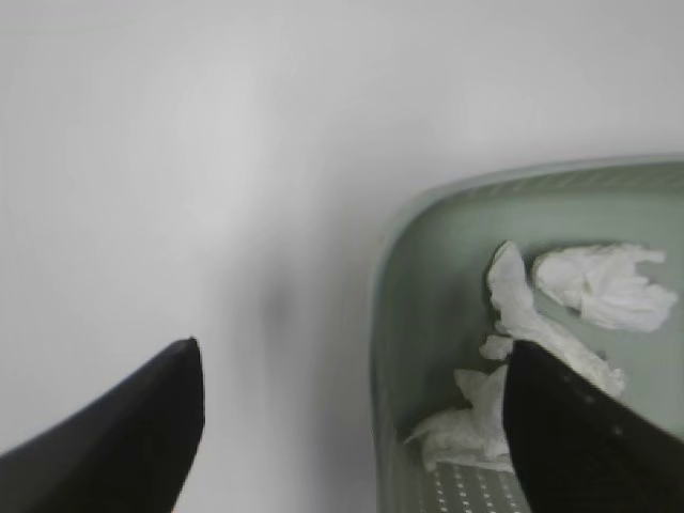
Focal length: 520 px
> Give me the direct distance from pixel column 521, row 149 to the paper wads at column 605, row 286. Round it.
About 7 centimeters.
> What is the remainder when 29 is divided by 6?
Five
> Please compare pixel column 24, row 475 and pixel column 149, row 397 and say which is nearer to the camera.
Pixel column 24, row 475.
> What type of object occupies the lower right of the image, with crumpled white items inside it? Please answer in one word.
Bin
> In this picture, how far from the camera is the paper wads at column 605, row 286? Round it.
About 23 centimeters.
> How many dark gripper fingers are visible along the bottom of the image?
Two gripper fingers
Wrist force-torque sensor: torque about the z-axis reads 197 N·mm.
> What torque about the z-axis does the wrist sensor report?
197 N·mm
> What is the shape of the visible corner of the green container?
Rounded
